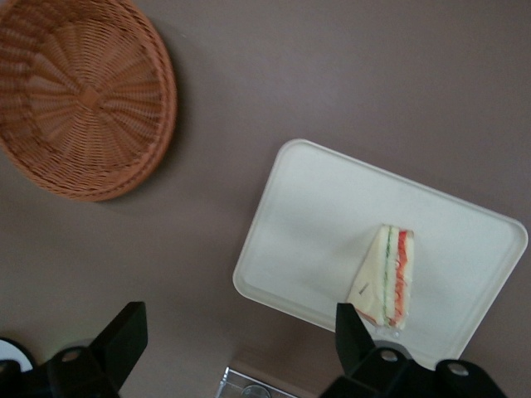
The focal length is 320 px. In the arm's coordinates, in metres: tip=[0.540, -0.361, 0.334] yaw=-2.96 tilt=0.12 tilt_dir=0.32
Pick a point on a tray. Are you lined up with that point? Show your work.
Tray: at (327, 201)
Going straight down, the gripper lands at: (285, 197)
Error right in the picture: about 0.063 m
Error up in the picture: about -0.004 m
Picture right, in the arm's axes = (cos(yaw), sin(yaw)) = (cos(-2.96), sin(-2.96)) = (-0.984, -0.181)
Picture up, in the arm's axes = (-sin(yaw), cos(yaw)) = (0.181, -0.984)
Move = error right * picture right + error up * picture up = 0.063 * (-0.984, -0.181) + (-0.004) * (0.181, -0.984) = (-0.063, -0.007) m
Target = tip + move = (0.540, -0.361) + (-0.063, -0.007) = (0.477, -0.368) m
Length of the move = sqrt((-0.063)^2 + (-0.007)^2) = 0.063 m
Lined up (within 0.02 m)? 0.063 >= 0.02, so no
